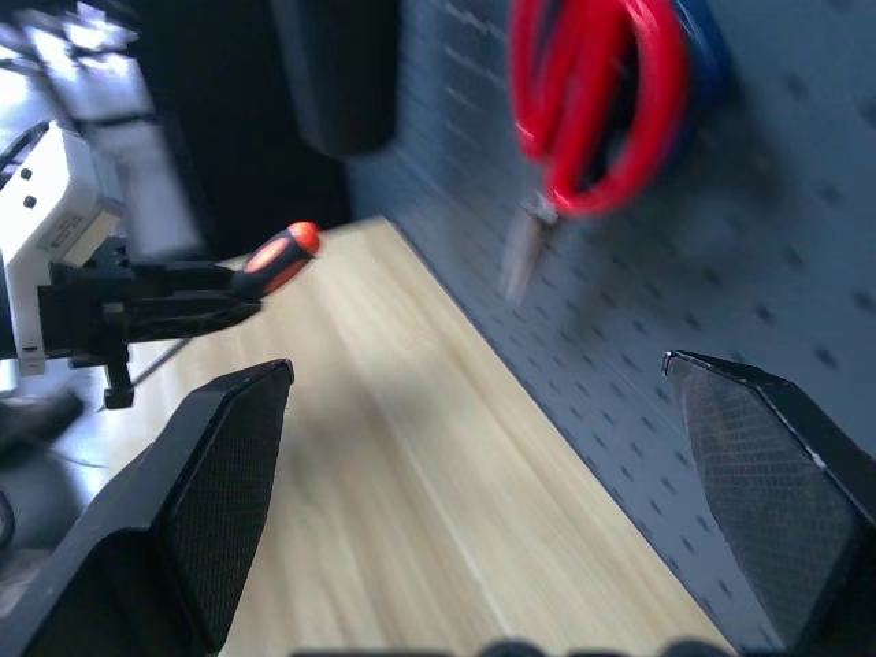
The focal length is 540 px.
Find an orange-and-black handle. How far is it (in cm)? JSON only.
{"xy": [278, 260], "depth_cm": 30.6}
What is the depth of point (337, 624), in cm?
28.5
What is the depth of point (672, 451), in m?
0.268
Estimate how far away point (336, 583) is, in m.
0.301
